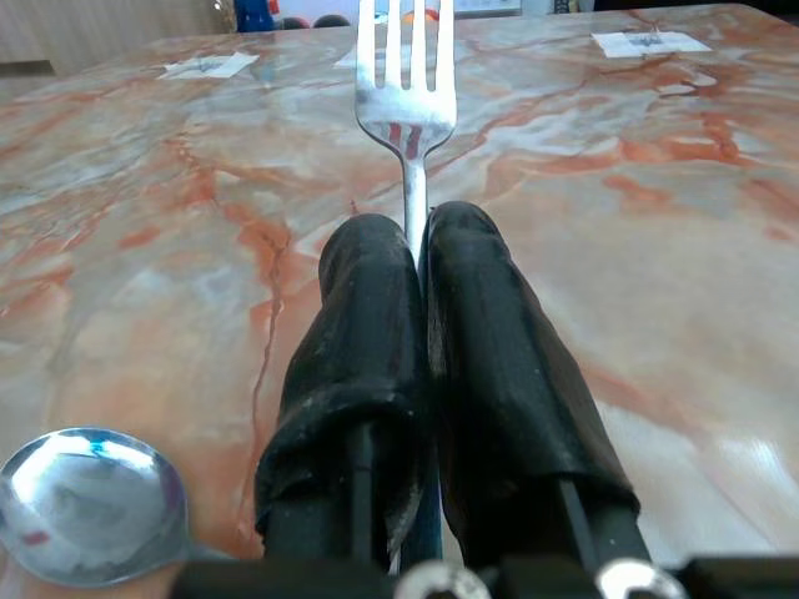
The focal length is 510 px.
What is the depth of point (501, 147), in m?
0.356
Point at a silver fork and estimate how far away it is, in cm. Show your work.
Position in the image: (412, 119)
Edge pixels: (367, 132), (451, 132)
Size in the image = 451 − 367 = 84 px
True size ≈ 2.0 cm
Depth = focal length × true size ÷ size in the image = 510 × 2.0 ÷ 84 = 12.1 cm
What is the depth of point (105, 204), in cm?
34.2
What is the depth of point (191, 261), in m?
0.272
